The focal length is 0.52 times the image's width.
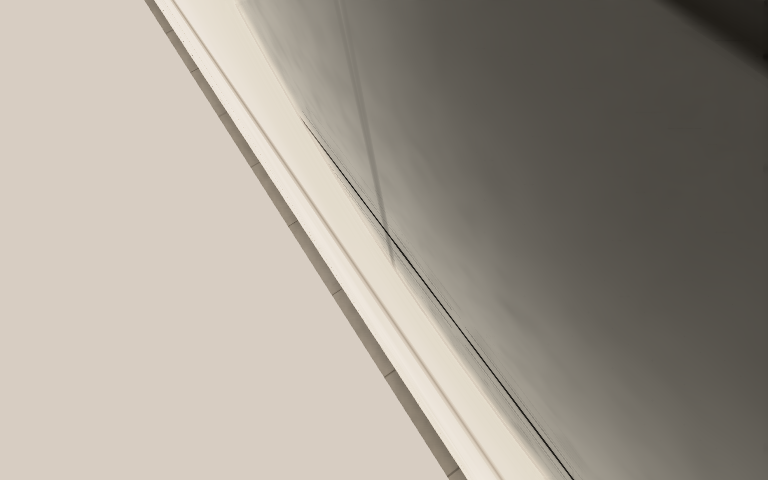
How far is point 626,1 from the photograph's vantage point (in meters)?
0.066

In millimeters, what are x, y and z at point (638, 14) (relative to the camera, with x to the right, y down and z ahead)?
(41, -36, 65)

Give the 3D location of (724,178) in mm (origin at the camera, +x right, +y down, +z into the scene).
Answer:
(57, -10, 68)

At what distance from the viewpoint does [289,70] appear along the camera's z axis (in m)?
0.343

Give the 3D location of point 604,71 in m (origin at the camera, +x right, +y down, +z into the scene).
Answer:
(0.041, -0.032, 0.076)

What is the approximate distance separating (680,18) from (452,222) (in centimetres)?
14.3

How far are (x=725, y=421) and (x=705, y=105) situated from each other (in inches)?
3.41

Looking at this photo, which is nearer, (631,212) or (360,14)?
(631,212)

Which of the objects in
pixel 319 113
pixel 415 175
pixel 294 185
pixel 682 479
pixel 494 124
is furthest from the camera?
pixel 319 113

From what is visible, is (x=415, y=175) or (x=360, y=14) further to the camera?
(x=415, y=175)

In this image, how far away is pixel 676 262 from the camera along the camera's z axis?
0.288ft

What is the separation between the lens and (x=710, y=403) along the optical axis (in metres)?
0.105

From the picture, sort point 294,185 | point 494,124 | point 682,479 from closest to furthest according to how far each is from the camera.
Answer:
point 294,185, point 494,124, point 682,479

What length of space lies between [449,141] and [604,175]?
0.225ft

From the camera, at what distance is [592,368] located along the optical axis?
15.6cm

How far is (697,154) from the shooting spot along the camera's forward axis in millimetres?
70

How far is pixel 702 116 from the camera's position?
65mm

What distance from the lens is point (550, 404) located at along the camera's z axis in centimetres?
23.2

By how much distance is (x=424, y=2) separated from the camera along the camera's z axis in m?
0.115

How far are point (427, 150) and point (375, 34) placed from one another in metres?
0.050

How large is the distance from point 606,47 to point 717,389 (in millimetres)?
86

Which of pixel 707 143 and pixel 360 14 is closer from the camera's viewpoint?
pixel 707 143

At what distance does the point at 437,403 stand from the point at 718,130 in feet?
0.202
